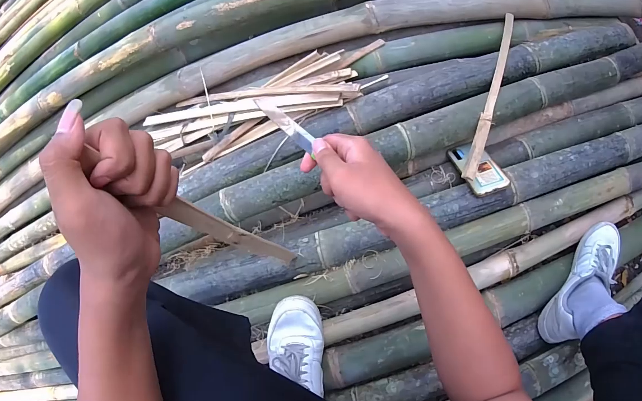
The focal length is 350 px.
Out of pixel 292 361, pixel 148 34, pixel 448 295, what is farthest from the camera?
pixel 148 34

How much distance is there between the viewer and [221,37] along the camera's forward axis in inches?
32.27

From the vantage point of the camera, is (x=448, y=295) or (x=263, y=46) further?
(x=263, y=46)

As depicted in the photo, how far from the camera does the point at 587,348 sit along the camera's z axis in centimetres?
37.7

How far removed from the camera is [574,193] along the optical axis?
1.849 feet

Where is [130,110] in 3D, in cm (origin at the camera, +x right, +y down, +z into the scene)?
(-51.2, -26.1, 81.7)

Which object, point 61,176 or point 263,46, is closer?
point 61,176

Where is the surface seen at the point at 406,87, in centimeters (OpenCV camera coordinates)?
(17.8, -23.4, 66.6)

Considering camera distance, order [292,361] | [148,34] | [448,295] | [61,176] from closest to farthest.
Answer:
[61,176] < [448,295] < [292,361] < [148,34]

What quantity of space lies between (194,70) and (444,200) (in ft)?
2.153

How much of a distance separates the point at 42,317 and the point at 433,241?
0.419 meters

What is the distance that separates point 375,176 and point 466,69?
50.3cm

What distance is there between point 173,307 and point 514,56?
0.809 meters

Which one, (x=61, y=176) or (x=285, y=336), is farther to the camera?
(x=285, y=336)

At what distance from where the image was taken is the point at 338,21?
742 millimetres

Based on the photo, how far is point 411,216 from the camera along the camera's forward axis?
30.2 centimetres

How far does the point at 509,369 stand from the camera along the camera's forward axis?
0.980 ft

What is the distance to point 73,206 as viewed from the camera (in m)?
0.136

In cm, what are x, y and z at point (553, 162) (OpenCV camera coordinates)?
(46.5, -8.6, 57.0)

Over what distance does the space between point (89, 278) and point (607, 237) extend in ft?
2.640

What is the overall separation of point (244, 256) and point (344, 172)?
0.407 meters

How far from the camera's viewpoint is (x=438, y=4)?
69.3 cm

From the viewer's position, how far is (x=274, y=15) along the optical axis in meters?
0.768
